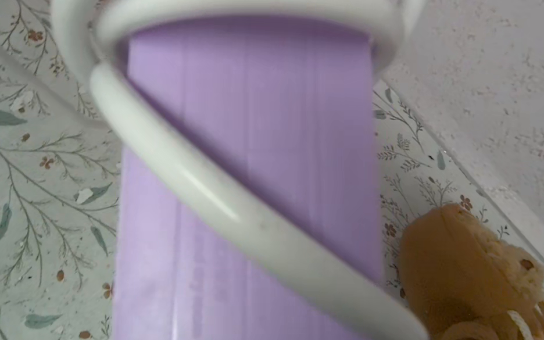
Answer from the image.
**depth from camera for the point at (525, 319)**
Around 35.3 cm.

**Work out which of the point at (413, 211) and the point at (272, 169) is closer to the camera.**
The point at (272, 169).

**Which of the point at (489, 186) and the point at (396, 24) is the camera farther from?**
The point at (489, 186).

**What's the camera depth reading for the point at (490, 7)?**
Around 47.3 cm.

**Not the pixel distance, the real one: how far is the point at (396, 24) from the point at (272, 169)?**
Around 3.7 cm.

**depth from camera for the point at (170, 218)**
Around 7.2 cm.

